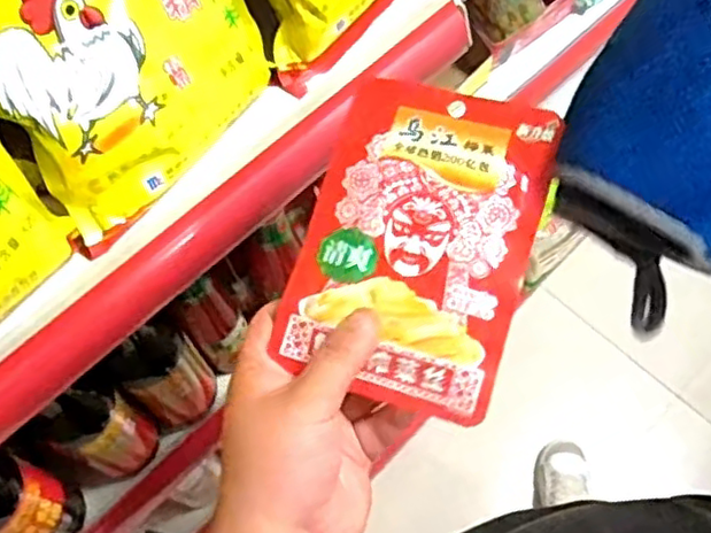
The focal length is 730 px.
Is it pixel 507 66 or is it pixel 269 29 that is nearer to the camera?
pixel 269 29

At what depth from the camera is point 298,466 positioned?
0.322 meters

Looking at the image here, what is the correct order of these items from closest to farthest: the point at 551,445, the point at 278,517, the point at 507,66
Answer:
the point at 278,517 < the point at 507,66 < the point at 551,445

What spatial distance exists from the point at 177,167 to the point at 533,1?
0.578 metres

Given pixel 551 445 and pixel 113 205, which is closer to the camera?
pixel 113 205

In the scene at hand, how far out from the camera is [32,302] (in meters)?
0.425

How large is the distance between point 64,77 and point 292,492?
244 millimetres

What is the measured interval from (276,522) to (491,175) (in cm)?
19.3

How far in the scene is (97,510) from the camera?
67.7cm

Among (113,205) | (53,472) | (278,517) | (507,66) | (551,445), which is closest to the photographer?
(278,517)

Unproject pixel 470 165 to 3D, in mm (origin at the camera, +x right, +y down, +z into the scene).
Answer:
(59, -51, 368)

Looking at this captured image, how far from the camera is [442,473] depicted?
1.464 m

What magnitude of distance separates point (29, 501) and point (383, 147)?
40.2 centimetres

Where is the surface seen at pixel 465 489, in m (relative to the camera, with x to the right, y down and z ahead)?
(0.224, 0.453, 1.465)

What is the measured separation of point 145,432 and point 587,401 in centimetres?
107.2

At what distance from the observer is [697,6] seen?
12.97 inches

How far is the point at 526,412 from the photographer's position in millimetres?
1498

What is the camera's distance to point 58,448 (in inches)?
22.86

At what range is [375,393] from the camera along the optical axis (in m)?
0.355

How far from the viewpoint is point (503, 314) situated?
13.92 inches

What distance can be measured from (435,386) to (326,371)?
0.055 meters

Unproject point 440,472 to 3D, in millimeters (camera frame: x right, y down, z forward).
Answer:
(172, 417, 1465)

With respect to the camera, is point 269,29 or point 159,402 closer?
point 269,29
